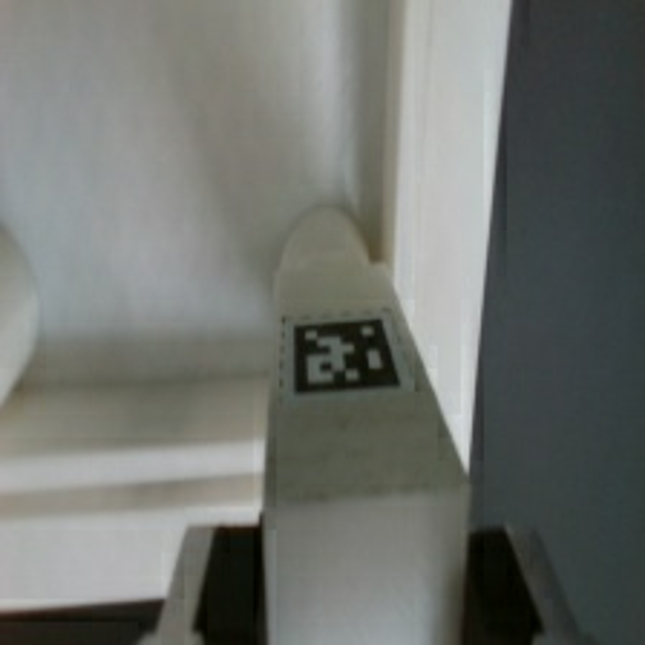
Find the distance between the spot at 96,113 and the camera. Report lengths in m. -> 0.142m.
Using depth, how far is the spot at 165,554 from the spot at 614,139 (m)? -> 0.168m.
Along the viewing direction, how far away is the spot at 73,251 (m)? -> 0.152m.
Okay, the spot at 516,493 versus the spot at 249,67: which one's closer to the camera? -> The spot at 249,67.
Is the spot at 418,378 nearer the camera than the spot at 614,139, or is it the reverse? -> The spot at 418,378.
What's the distance between the spot at 418,378 and the spot at 249,67 (m)? -> 0.087m.
How far away from the viewer does the spot at 165,554 sit (m)? -> 0.145m.
